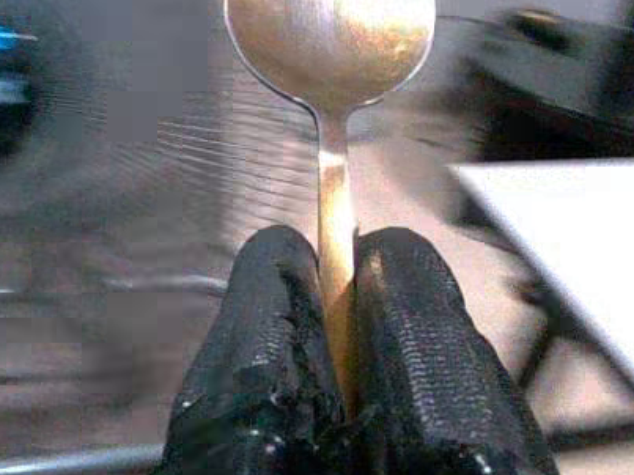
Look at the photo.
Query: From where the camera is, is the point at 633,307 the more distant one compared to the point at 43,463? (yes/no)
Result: No
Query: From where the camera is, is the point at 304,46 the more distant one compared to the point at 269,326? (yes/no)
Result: Yes
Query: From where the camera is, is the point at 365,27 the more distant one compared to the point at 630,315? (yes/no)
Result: No
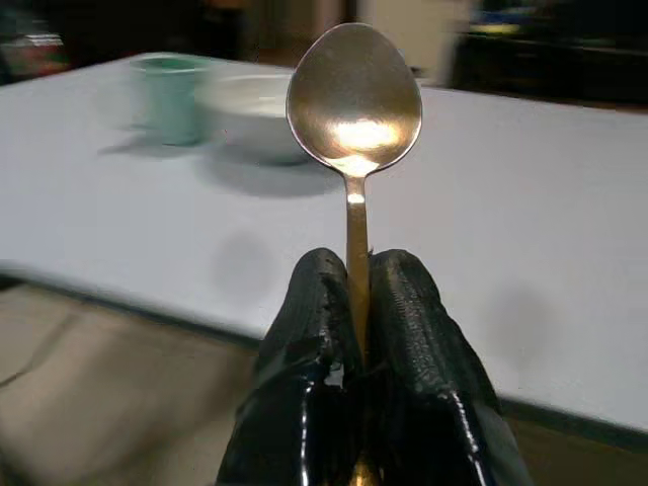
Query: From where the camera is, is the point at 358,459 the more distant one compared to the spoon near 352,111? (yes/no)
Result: No
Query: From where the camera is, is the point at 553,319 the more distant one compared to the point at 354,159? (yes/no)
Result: Yes
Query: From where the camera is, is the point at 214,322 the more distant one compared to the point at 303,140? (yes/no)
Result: Yes
